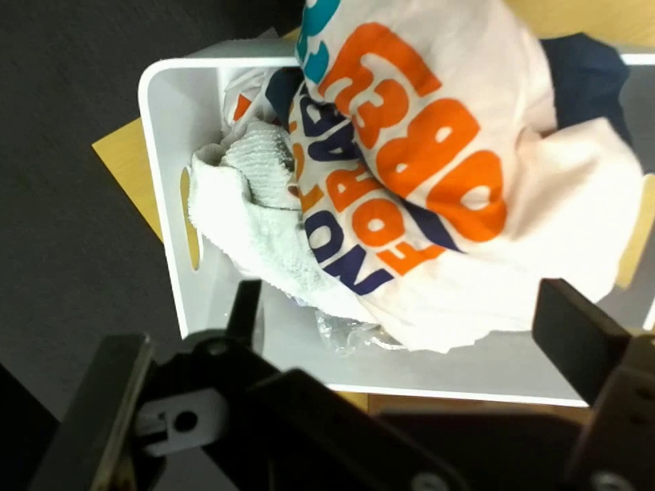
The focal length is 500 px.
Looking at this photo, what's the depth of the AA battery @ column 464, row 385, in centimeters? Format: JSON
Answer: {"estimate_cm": null}
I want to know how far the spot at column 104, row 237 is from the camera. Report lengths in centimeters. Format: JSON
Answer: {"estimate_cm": 152.5}
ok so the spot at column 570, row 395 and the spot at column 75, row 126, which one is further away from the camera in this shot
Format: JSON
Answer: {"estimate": "spot at column 75, row 126"}
